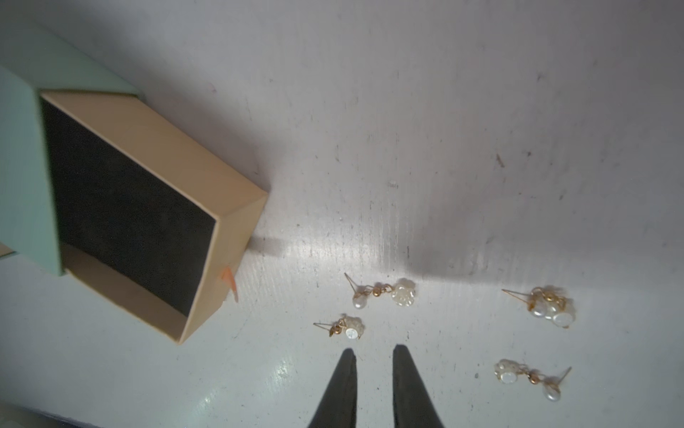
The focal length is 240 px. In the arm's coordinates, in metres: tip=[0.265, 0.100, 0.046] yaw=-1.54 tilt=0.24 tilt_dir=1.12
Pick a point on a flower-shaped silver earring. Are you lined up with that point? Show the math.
Flower-shaped silver earring: pixel (507, 369)
Going straight down, the gripper lands at: (373, 299)
Error right in the picture: about 0.070 m
Error up in the picture: about -0.029 m
Picture right, in the arm's axes = (cos(yaw), sin(yaw)) = (cos(-1.54), sin(-1.54)) = (0.031, -1.000)
Picture up, in the arm's axes = (-sin(yaw), cos(yaw)) = (1.000, 0.031)
Move = error right * picture right + error up * picture up = 0.070 * (0.031, -1.000) + (-0.029) * (1.000, 0.031) = (-0.027, -0.071) m
New position = tip + move = (0.265, 0.100) + (-0.027, -0.071) = (0.238, 0.029) m
Distance to move = sqrt((-0.027)^2 + (-0.071)^2) = 0.076 m
Lined up (within 0.02 m)? 0.076 >= 0.02, so no
